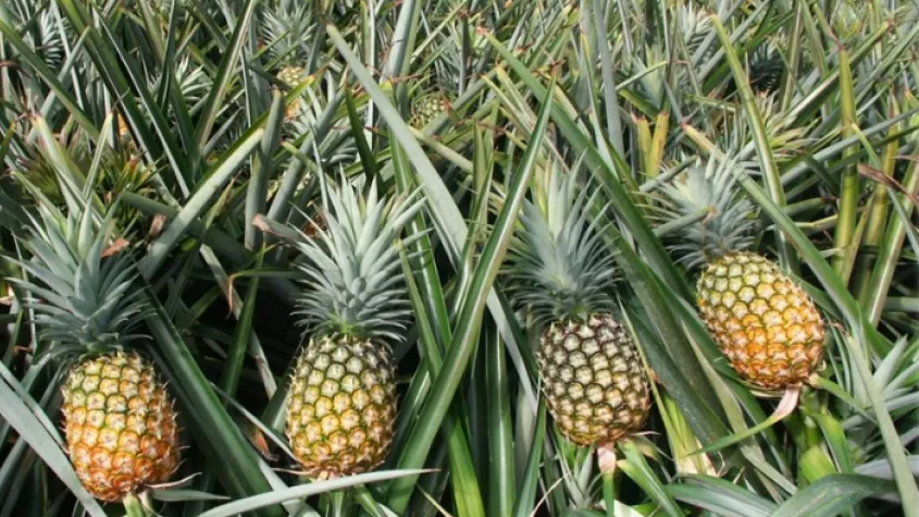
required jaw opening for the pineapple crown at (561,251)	11 cm
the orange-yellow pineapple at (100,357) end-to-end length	29 cm
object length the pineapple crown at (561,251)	16 cm
